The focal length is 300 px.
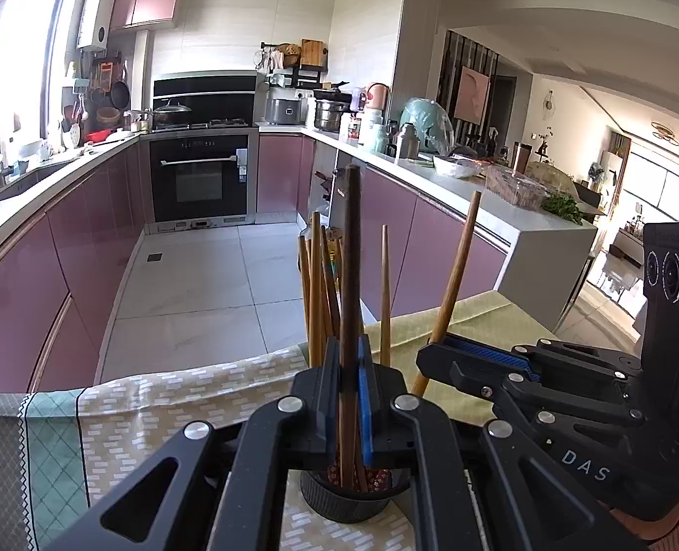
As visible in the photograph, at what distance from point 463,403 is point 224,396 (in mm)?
262

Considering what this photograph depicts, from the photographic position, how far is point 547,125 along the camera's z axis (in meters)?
3.501

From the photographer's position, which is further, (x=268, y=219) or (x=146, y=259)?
(x=268, y=219)

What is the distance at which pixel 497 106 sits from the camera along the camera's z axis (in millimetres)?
3306

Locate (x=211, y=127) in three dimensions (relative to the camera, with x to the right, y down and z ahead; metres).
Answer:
(-0.924, -1.055, 1.857)

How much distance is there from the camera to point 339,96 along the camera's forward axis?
5.711 ft

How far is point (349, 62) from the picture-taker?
75.09 inches

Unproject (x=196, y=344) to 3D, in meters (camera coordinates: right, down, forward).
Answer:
(-0.649, 0.317, 1.248)

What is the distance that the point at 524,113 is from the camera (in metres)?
3.440

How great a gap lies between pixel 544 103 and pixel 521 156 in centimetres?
396.8

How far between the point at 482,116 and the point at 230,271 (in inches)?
138.14

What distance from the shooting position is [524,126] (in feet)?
11.520

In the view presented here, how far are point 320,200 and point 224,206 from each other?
807 mm

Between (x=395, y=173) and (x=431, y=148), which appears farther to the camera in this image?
(x=431, y=148)

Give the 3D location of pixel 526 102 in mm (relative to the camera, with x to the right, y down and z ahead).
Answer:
(2801, -2587, 3348)

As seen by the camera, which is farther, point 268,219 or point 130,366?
point 268,219

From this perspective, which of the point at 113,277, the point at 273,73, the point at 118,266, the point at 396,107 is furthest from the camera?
the point at 273,73

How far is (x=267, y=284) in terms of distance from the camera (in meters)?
1.723

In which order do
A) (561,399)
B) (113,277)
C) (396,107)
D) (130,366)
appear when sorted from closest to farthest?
1. (561,399)
2. (130,366)
3. (113,277)
4. (396,107)

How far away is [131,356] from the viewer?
1.097 metres

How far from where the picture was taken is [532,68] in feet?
9.746

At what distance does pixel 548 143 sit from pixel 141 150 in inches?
208.70

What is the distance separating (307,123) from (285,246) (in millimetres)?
1021
